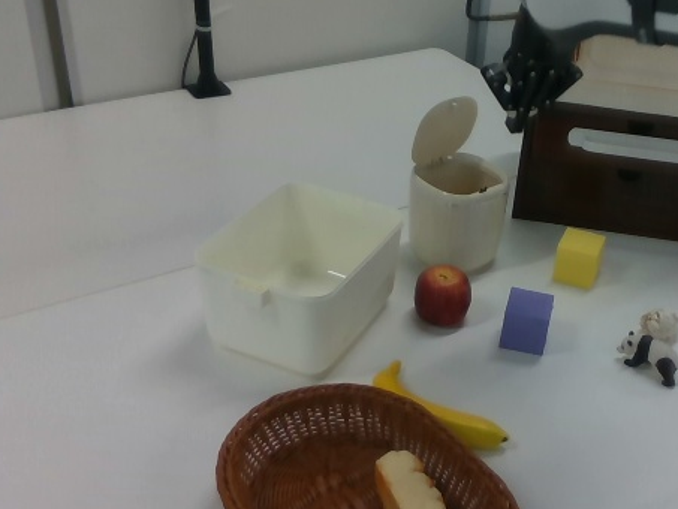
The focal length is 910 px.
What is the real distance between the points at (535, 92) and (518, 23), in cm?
9.8
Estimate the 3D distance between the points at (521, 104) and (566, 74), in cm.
6.3
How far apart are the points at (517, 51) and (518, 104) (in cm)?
8.1
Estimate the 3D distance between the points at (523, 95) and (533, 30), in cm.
9.7
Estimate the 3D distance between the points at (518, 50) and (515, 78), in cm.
4.2
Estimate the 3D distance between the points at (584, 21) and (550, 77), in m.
0.252
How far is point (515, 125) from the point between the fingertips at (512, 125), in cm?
1.7
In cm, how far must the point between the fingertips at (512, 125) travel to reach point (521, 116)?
2.3
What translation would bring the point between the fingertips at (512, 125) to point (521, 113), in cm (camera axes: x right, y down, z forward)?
0.9, -0.9, -3.1
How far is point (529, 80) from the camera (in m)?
1.049
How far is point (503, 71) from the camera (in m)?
1.044
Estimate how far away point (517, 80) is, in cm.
105.5
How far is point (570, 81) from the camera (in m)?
1.090
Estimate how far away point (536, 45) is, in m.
0.999
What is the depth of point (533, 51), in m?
1.006
